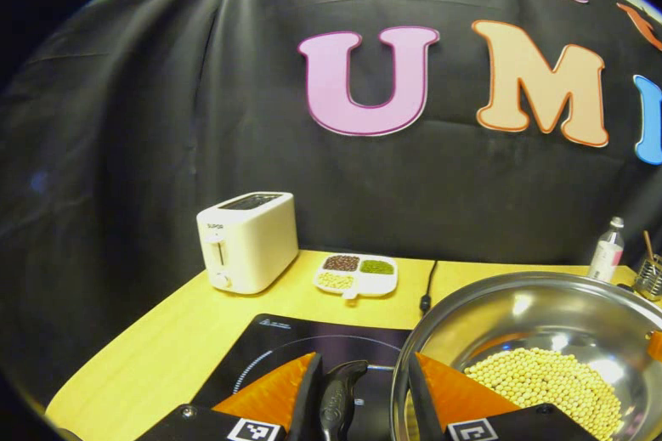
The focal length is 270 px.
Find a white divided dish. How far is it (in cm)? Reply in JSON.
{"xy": [357, 274], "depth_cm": 49.4}
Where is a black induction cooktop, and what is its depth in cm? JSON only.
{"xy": [297, 350], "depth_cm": 25.9}
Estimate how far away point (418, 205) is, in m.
0.556
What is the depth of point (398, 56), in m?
0.427
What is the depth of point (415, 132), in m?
0.492
